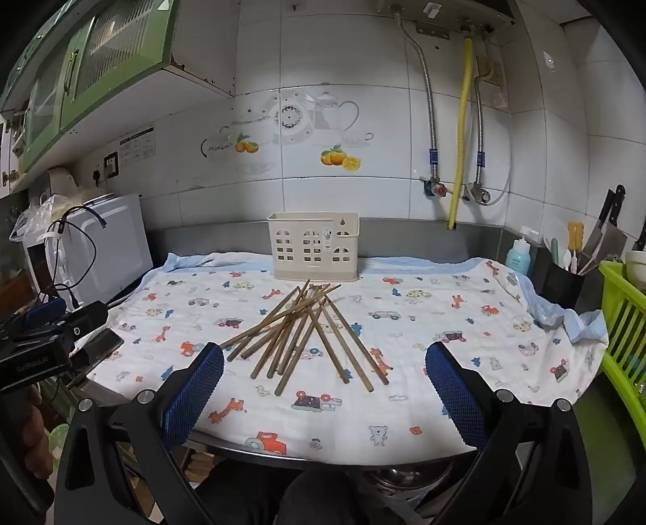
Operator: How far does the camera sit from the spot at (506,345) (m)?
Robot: 0.317 meters
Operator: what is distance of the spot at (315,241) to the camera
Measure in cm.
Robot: 51.5 centimeters
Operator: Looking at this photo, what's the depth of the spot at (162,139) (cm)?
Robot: 54.8 centimeters
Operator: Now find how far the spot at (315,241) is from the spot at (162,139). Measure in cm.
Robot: 57.3 centimeters
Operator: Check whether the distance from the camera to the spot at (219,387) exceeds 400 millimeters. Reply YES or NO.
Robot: NO
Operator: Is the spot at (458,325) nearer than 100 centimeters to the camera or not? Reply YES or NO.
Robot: YES
